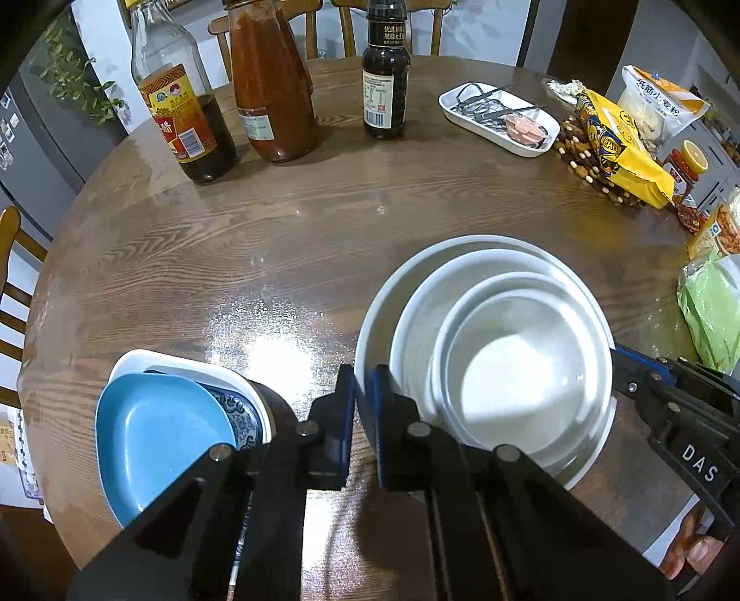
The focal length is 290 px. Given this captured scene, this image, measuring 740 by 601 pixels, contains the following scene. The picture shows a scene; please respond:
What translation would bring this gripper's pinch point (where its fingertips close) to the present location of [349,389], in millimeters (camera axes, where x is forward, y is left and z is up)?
(-28, 8, 2)

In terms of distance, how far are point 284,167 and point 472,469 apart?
0.942 ft

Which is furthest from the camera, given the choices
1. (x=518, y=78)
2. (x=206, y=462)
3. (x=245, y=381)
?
(x=518, y=78)

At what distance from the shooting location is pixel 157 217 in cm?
23.8

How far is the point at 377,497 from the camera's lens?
0.465ft

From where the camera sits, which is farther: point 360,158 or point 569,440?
point 360,158

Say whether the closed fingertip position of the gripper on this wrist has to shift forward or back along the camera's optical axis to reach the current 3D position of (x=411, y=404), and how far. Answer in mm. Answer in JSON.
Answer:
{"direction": "back", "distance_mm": 36}

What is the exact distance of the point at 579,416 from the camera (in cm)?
10.3

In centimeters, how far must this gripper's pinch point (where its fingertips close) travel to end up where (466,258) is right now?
7.4

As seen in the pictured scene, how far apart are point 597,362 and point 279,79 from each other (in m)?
0.30

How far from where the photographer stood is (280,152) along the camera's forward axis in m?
0.24

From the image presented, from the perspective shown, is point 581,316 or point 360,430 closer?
point 581,316

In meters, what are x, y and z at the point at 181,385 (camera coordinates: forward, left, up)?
(0.141, 0.117, -0.051)

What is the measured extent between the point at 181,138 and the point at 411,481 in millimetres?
305

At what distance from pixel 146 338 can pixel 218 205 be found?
0.14 m

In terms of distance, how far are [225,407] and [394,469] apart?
0.13 m

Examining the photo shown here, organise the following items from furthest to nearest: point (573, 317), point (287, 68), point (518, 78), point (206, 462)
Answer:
point (518, 78), point (287, 68), point (573, 317), point (206, 462)

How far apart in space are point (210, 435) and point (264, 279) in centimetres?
11.9

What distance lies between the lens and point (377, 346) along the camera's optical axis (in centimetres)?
12.3

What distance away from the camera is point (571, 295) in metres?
0.12

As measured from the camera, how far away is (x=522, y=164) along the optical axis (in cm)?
25.8

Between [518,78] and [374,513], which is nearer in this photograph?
[374,513]

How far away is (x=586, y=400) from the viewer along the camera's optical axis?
105 mm

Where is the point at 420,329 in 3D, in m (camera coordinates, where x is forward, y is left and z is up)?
(0.126, -0.022, -0.012)

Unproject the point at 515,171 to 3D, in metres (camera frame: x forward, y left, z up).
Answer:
(0.252, -0.155, 0.140)

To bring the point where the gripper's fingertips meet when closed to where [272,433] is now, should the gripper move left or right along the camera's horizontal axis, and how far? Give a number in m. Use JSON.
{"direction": "left", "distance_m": 0.053}

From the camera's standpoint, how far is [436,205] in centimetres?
22.9
